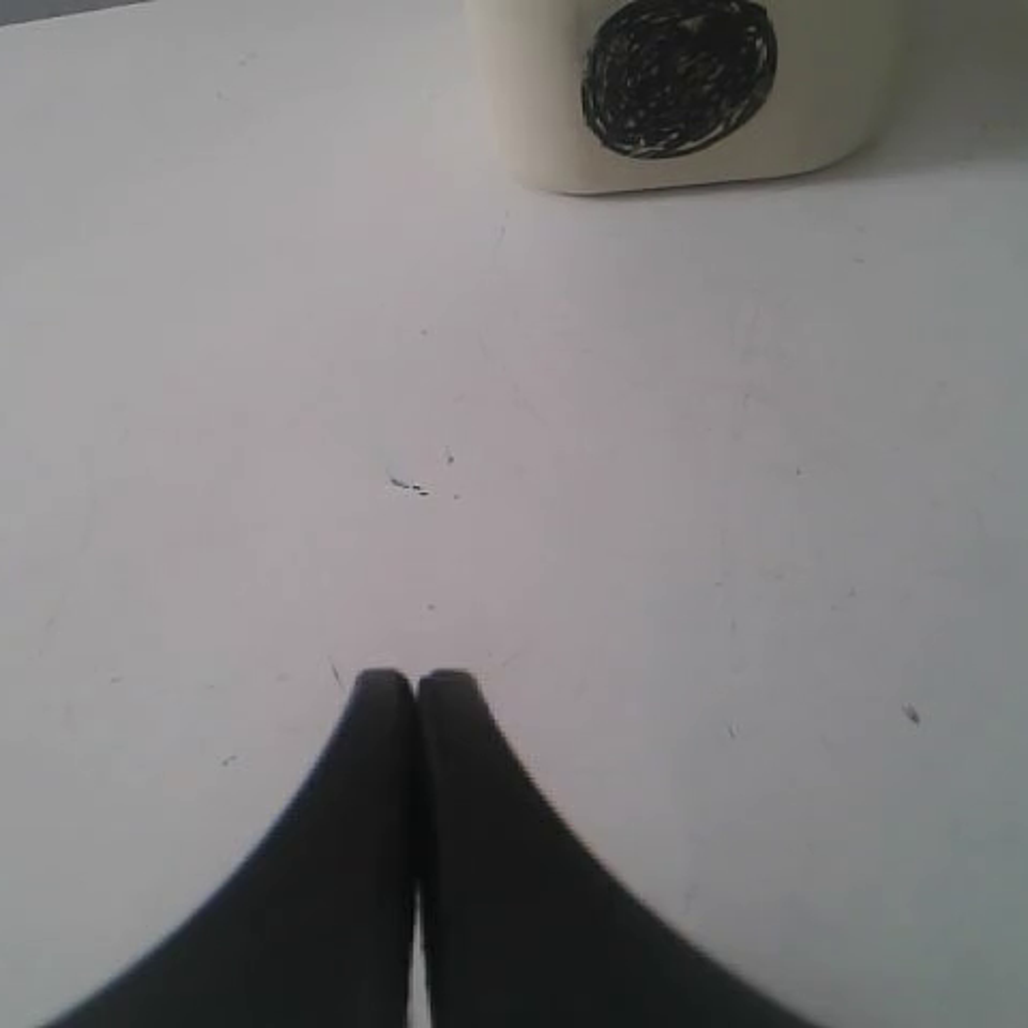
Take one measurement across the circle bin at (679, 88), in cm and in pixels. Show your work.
Real size ≈ 16.1 cm
Edges: (491, 96), (887, 96)
Size in pixels = 887 - 491 = 396 px
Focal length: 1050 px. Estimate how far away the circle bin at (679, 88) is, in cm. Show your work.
Distance = focal length · real size / size in pixels = 1050 · 16.1 / 396 = 42.7 cm
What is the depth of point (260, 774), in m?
0.278
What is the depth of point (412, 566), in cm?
32.6
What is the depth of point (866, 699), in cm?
26.9
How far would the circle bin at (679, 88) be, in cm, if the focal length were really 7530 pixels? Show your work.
Distance = focal length · real size / size in pixels = 7530 · 16.1 / 396 = 306.1 cm
